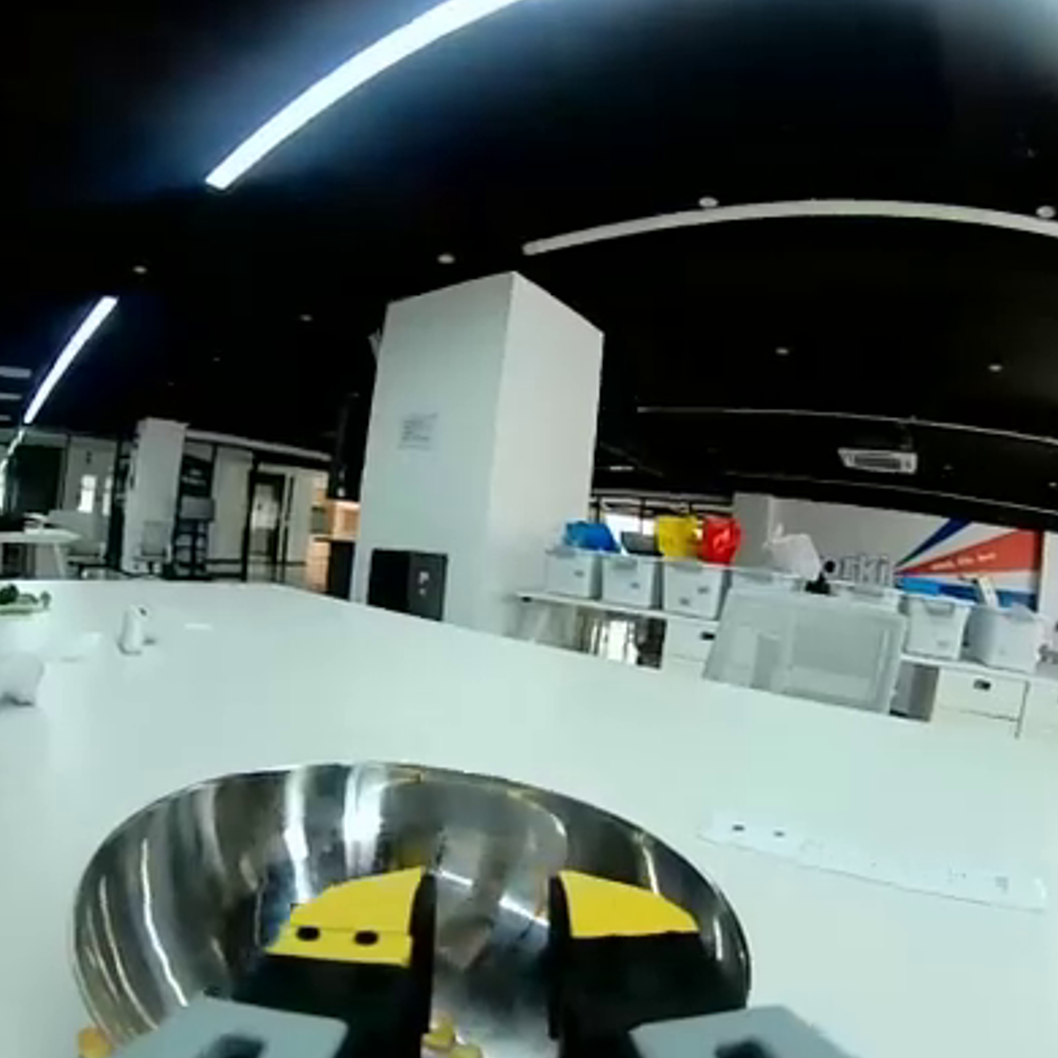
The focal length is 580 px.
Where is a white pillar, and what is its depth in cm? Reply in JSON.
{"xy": [492, 370], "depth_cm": 283.3}
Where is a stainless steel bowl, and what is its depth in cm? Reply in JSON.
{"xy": [196, 883], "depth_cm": 16.6}
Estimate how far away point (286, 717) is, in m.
0.564
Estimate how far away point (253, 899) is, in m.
0.180
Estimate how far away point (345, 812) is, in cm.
21.6
